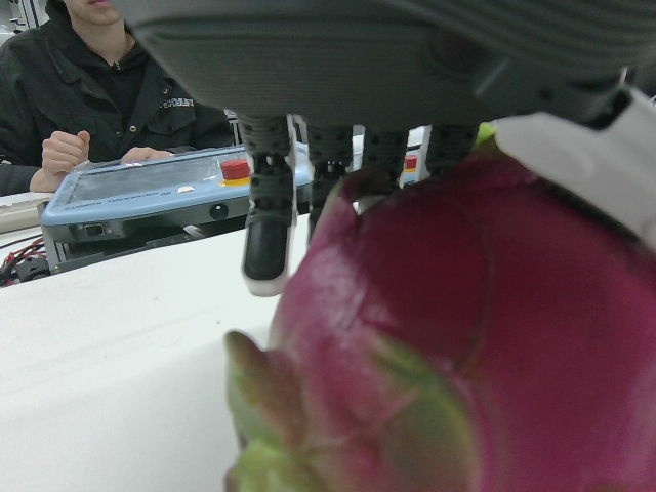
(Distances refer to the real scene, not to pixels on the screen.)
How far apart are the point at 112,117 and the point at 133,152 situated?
0.808 feet

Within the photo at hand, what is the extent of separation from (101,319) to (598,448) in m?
0.252

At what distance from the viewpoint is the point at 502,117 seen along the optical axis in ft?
0.280

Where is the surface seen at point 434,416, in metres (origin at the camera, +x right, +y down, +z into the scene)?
(0.019, 0.031, 0.086)

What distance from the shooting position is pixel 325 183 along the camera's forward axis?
16.2cm

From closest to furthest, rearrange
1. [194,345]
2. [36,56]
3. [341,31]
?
[341,31]
[194,345]
[36,56]

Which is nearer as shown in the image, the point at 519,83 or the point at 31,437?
the point at 519,83

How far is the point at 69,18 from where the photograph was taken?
3.387ft

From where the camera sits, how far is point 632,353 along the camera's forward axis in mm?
86

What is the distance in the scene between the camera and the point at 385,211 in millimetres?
106

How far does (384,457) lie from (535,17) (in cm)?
7.5

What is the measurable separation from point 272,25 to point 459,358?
65 mm

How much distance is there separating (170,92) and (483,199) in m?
1.164

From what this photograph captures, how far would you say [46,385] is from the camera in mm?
213

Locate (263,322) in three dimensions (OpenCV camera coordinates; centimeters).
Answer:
(-3.5, 4.2, 25.1)

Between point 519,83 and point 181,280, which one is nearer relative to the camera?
point 519,83

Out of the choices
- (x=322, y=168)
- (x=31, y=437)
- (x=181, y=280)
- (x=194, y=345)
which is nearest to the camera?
(x=322, y=168)

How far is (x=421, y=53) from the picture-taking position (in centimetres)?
7.5

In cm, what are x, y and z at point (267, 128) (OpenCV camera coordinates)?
(-1.8, -3.3, 13.6)

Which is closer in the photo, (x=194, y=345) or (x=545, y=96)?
(x=545, y=96)

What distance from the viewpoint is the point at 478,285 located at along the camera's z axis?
0.091 meters

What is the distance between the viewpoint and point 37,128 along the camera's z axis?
1.020 m

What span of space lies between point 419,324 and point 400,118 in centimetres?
4.0
